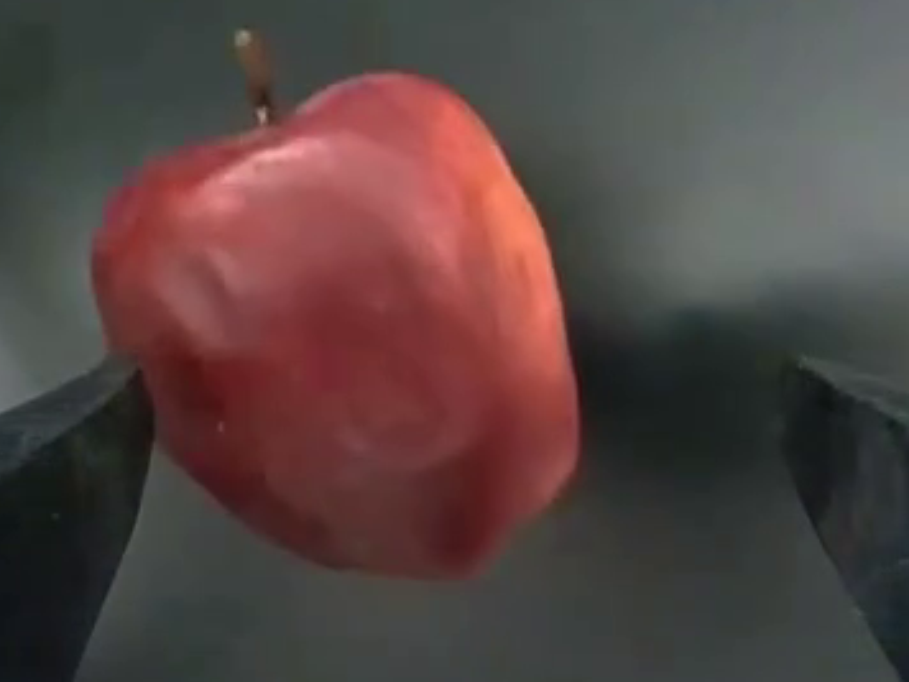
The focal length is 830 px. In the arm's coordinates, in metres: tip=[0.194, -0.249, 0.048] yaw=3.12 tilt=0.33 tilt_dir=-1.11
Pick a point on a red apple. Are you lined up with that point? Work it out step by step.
Red apple: pixel (335, 330)
Going straight down, the gripper lands at: (472, 386)
Gap right in the image ~ -0.019 m
Gap up in the image ~ 0.008 m
Image right, in the arm's axes = (cos(yaw), sin(yaw)) = (cos(3.12), sin(3.12)) = (-1.000, 0.022)
Image up, in the arm's axes = (-sin(yaw), cos(yaw)) = (-0.022, -1.000)
Move = gap right * image right + gap up * image up = -0.019 * (-1.000, 0.022) + 0.008 * (-0.022, -1.000) = (0.019, -0.008) m
Target = tip + move = (0.194, -0.249) + (0.019, -0.008) = (0.213, -0.257) m
Distance to move = sqrt(0.019**2 + (-0.008)**2) = 0.021 m
Lined up (within 0.02 m)? 0.021 >= 0.02, so no
